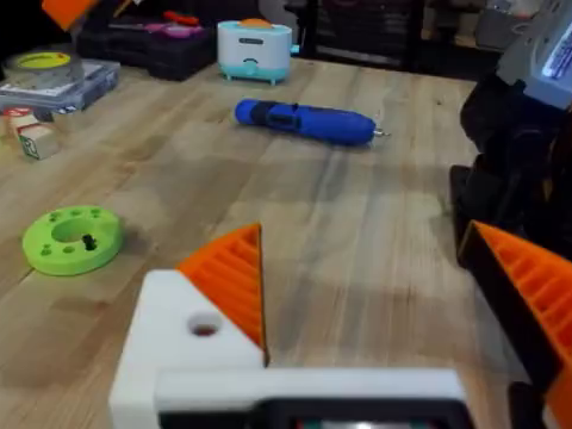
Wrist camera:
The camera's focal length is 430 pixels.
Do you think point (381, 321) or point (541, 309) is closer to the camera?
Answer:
Pretty sure it's point (541, 309).
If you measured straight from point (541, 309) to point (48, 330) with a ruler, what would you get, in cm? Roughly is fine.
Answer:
My estimate is 33 centimeters.
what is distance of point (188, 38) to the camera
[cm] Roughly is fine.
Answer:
79 centimeters.
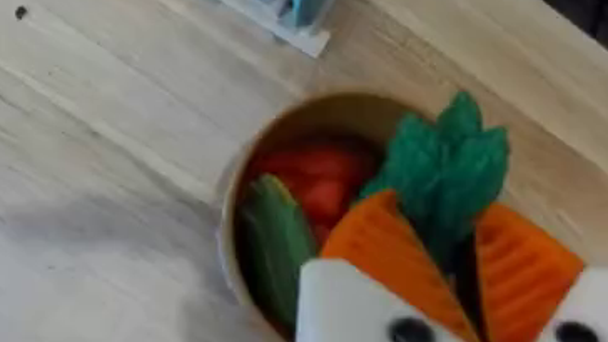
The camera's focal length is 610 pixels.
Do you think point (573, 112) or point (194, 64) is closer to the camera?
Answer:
Pretty sure it's point (194, 64).
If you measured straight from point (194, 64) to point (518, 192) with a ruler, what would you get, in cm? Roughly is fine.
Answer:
My estimate is 24 centimeters.
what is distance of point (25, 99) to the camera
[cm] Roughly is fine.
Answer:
36 centimeters.
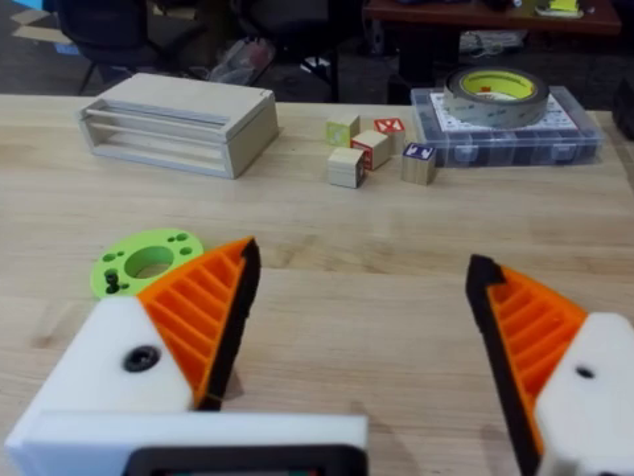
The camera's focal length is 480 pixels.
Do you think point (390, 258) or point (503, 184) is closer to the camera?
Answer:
Pretty sure it's point (390, 258).
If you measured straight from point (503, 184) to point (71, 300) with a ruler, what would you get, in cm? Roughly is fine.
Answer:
My estimate is 41 centimeters.
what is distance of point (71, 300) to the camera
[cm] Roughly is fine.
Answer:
40 centimeters.
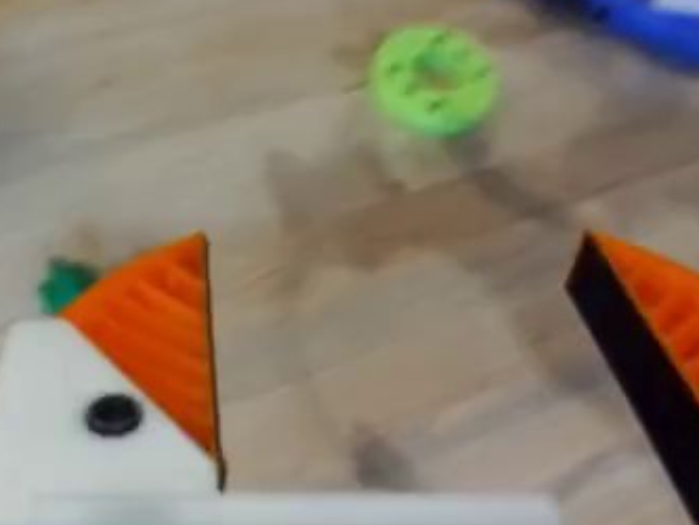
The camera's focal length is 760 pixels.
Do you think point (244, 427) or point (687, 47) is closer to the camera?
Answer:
Pretty sure it's point (244, 427).
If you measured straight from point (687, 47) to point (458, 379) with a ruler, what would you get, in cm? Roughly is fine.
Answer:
My estimate is 33 centimeters.
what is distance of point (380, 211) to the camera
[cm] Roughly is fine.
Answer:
51 centimeters.
